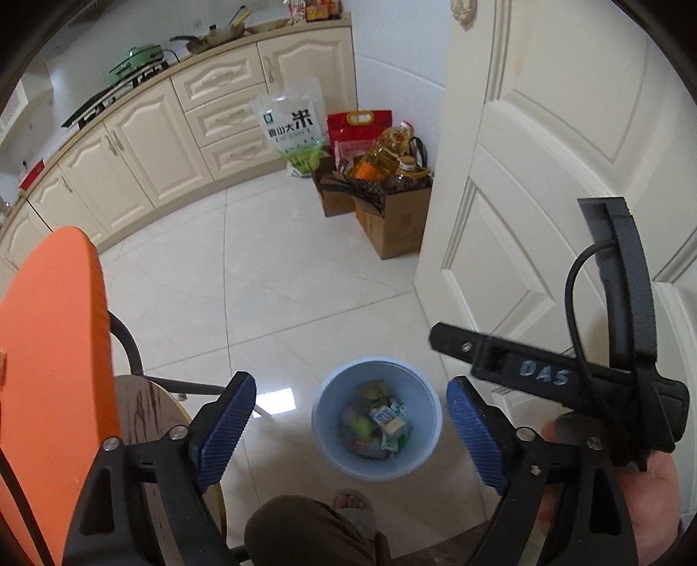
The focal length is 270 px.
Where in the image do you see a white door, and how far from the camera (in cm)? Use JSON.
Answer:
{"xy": [544, 174], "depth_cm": 24.4}

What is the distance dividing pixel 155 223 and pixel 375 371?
59.90 inches

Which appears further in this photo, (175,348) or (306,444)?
(175,348)

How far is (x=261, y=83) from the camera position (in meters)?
0.90

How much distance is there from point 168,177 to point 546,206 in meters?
1.57

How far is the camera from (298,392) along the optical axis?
800mm

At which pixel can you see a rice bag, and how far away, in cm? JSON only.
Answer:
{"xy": [292, 126], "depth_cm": 105.2}

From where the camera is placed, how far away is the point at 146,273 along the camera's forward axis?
3.610 ft

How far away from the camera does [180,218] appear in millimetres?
1268

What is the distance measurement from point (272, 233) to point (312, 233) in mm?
182

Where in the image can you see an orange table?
[47, 361]

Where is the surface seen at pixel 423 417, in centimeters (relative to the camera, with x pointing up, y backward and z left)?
(-23.7, -55.1, -15.5)

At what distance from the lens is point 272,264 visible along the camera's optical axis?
3.419 ft

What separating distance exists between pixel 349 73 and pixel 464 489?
1668 mm

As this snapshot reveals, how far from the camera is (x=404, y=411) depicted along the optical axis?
0.66 m

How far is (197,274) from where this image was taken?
3.473 feet

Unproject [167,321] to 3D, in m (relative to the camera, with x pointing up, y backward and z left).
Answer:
(-0.062, -0.957, 0.745)

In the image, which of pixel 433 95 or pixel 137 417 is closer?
pixel 137 417

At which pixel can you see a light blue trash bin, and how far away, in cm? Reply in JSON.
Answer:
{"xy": [378, 420], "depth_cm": 66.5}

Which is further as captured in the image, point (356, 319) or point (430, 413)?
point (356, 319)

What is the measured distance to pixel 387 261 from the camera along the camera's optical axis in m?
1.00

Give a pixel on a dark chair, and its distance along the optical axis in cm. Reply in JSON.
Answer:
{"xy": [144, 391], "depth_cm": 33.6}

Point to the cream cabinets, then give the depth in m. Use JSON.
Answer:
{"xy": [144, 139], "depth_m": 0.874}
